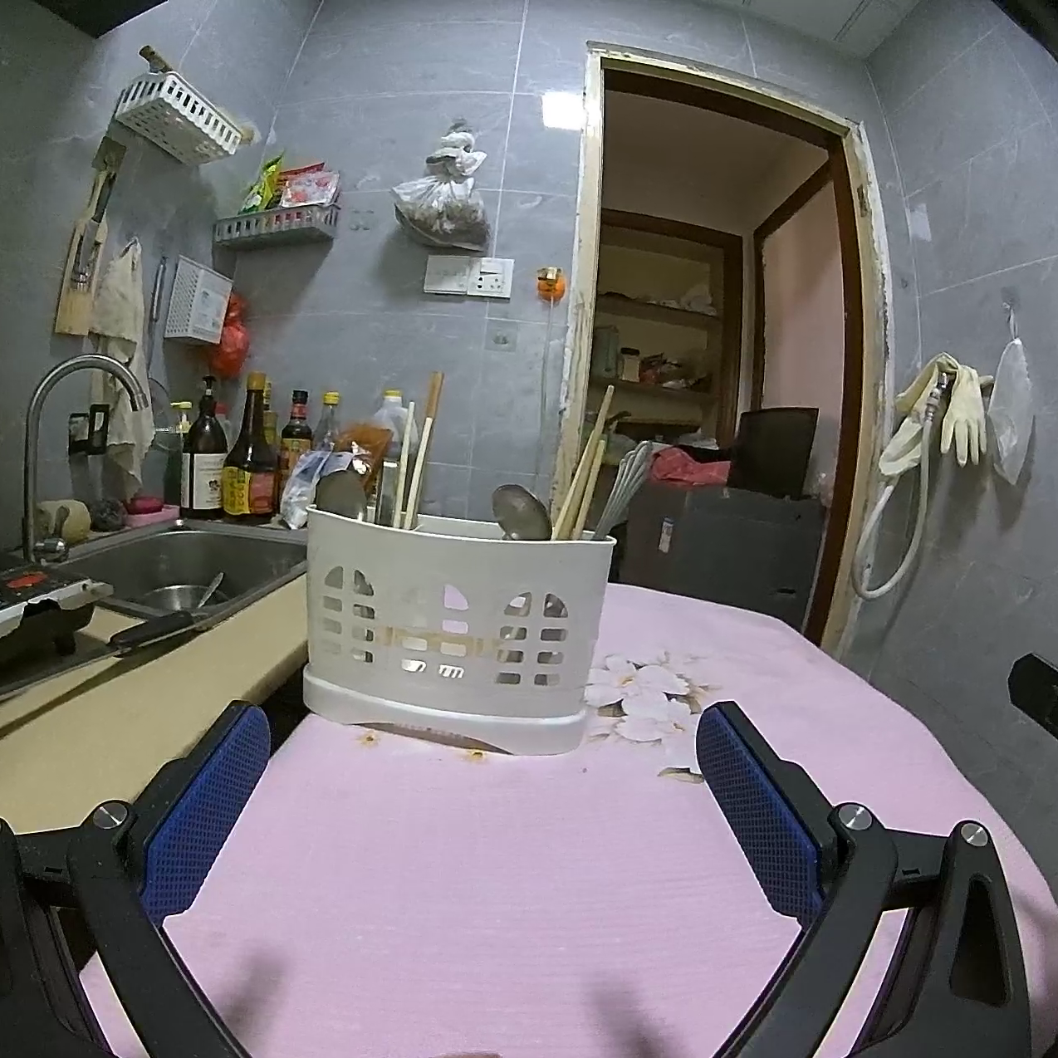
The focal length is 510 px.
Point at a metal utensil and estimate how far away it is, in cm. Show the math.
Location: (523, 519)
Endpoints: (493, 512), (547, 512)
Span in pixels = 547 − 493 = 54 px
True span ≈ 3.4 cm
Distance from the camera = focal length × true span / span in pixels = 510 × 3.4 / 54 = 32.1 cm
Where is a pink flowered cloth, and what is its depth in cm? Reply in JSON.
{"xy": [399, 901], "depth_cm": 17.0}
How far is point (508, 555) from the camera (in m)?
0.267
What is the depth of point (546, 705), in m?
0.290
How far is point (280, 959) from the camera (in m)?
0.129
